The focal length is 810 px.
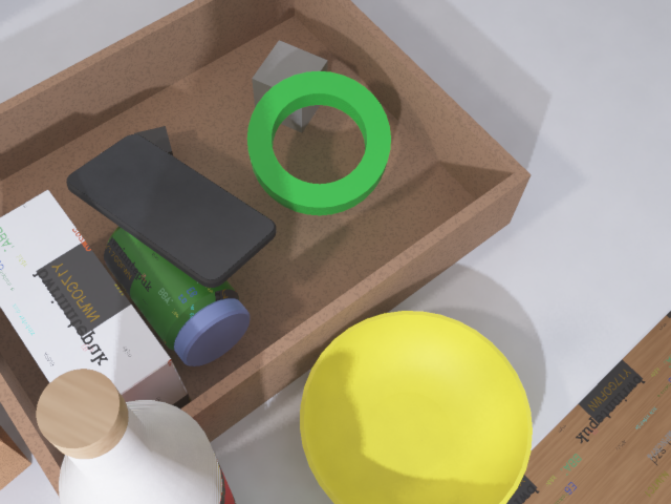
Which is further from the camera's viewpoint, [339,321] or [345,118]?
[345,118]

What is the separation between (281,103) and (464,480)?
32.0cm

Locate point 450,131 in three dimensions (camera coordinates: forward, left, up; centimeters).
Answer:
(66.4, -9.4, 9.8)

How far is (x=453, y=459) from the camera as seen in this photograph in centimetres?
59.0

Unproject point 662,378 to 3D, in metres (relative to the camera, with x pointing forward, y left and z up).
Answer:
(1.399, -0.562, -0.217)

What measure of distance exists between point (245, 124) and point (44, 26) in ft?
0.739

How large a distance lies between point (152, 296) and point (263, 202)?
14.7 cm

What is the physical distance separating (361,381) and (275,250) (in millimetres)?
132

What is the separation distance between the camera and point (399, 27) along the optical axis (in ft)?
2.565

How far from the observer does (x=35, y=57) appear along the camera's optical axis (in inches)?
29.66

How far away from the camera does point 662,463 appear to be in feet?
4.371

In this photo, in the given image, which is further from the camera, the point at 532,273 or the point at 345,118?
the point at 345,118

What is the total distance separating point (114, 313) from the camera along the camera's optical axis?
0.534 meters

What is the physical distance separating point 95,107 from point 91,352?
0.261 metres

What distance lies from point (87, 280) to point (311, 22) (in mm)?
348

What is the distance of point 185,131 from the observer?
716 mm

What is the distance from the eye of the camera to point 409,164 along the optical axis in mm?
707

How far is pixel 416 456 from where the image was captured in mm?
590

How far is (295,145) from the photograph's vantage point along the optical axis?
713 mm

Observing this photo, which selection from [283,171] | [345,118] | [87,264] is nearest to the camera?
[87,264]

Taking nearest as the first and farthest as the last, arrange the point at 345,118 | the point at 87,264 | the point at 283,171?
the point at 87,264 < the point at 283,171 < the point at 345,118

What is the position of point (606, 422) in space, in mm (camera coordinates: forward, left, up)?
(1361, -454, -285)

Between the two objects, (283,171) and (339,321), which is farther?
(283,171)
